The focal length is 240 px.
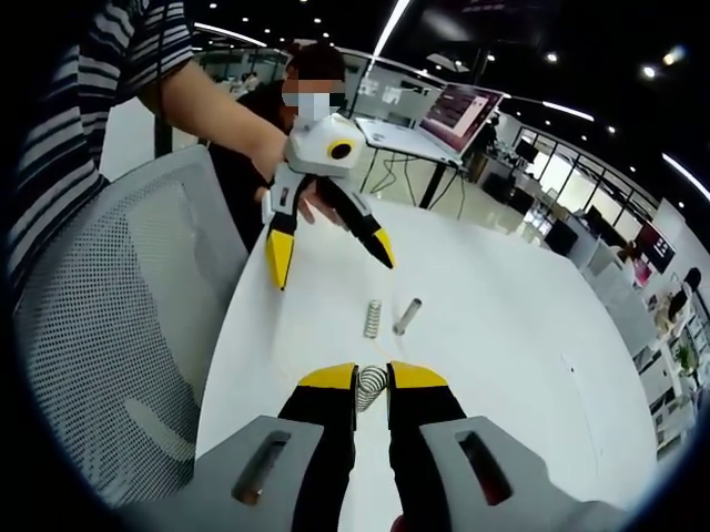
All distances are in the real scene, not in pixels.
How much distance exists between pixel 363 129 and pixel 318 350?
0.576m

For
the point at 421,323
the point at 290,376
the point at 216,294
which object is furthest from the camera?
the point at 421,323

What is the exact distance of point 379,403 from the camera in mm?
207

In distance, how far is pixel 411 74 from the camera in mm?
3784

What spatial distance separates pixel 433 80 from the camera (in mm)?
3825

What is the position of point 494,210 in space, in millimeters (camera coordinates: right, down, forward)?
(2266, -933, 3607)

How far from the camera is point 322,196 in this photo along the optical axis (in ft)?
0.939

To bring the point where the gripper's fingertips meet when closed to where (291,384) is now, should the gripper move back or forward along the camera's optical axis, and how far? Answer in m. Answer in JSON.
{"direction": "forward", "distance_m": 0.075}

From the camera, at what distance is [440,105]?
0.665 m

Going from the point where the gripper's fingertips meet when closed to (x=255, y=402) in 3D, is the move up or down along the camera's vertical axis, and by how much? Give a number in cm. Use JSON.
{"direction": "down", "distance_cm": 6.8}

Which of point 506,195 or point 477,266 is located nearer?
point 477,266

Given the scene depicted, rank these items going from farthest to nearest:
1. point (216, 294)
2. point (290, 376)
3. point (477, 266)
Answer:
point (477, 266) → point (216, 294) → point (290, 376)

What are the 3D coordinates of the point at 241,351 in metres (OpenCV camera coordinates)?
(-0.128, 0.092, 0.208)

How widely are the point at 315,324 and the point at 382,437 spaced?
14.7 centimetres

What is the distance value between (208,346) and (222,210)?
0.566ft

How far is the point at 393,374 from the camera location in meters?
0.094

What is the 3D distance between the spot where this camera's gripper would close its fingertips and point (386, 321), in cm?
17.2

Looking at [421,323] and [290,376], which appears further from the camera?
[421,323]

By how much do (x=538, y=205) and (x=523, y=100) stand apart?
8.537ft

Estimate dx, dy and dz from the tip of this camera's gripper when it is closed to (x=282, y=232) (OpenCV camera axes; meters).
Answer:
(-0.074, -0.088, 0.065)

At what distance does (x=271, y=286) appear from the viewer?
0.286 meters

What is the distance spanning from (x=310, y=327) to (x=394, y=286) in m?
0.147

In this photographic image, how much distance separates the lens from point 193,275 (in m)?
0.210

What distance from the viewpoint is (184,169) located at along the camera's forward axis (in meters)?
0.185

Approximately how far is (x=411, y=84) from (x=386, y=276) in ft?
17.420

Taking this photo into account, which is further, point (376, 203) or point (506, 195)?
point (506, 195)

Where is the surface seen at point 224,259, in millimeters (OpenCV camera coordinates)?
(-183, -4, 269)
